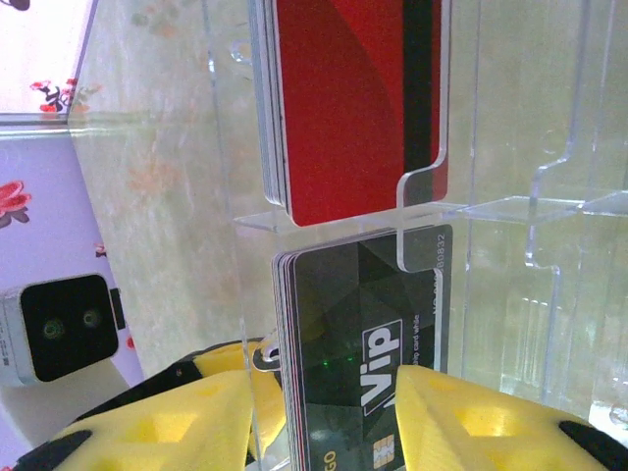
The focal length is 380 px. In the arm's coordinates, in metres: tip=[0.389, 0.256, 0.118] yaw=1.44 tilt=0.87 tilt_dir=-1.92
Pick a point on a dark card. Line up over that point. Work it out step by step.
Dark card: pixel (363, 285)
Going straight down, the gripper lands at: (508, 276)
Offset right in the image: about -0.008 m
Offset up in the image: about 0.017 m (measured in the arm's xy plane; from this camera angle, the point appears below the landing spot)
Image right, in the arm's axes = (cos(yaw), sin(yaw)) = (cos(1.44), sin(1.44)) = (0.130, 0.991)
Image up, in the arm's axes = (-sin(yaw), cos(yaw)) = (-0.991, 0.130)
Move = offset right * image right + offset up * image up = -0.008 * (0.130, 0.991) + 0.017 * (-0.991, 0.130) = (-0.018, -0.006) m
Goal = tip + move = (0.389, 0.256) + (-0.018, -0.006) = (0.371, 0.250) m
Distance to move = sqrt((-0.018)^2 + (-0.006)^2) = 0.019 m
Already lined up (within 0.02 m)? 0.019 < 0.02, so yes
